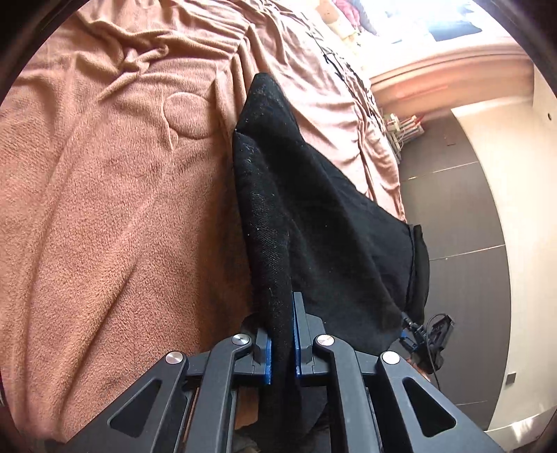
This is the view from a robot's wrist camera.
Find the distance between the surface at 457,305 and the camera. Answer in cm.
102.5 cm
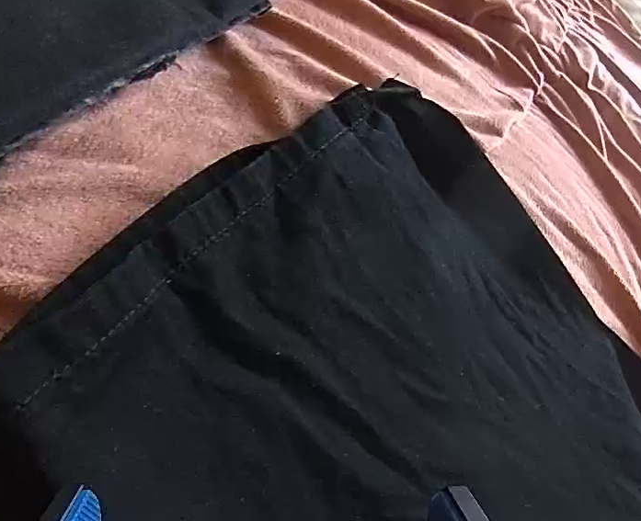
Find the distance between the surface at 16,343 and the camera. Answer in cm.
13.5 cm
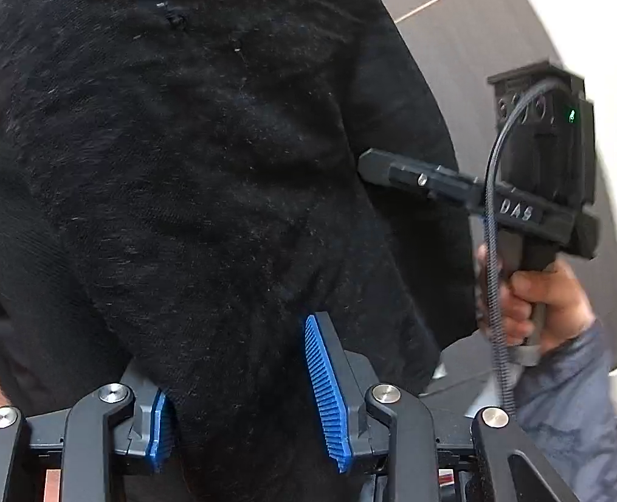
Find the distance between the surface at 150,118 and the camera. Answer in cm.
9.7 cm
